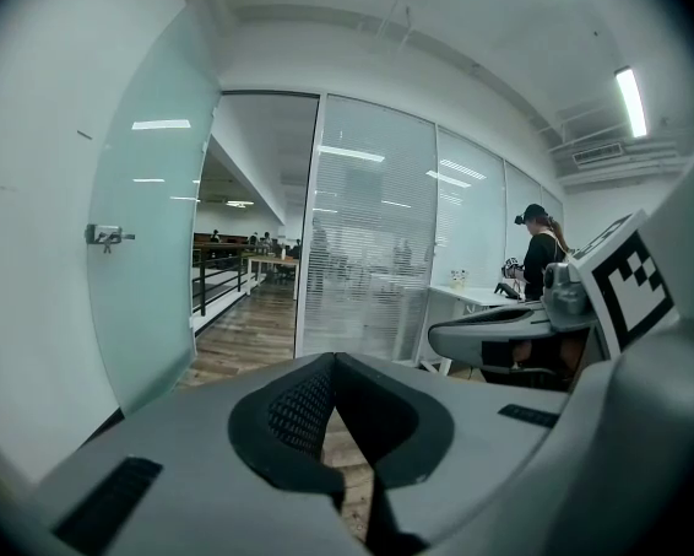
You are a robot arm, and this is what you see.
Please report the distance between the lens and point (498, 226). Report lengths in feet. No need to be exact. 7 feet or so.
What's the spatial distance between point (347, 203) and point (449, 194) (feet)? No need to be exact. Looks like 4 feet.
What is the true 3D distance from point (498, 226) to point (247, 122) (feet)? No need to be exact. Estimated: 12 feet.
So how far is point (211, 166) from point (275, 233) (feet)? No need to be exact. 6 feet or so.
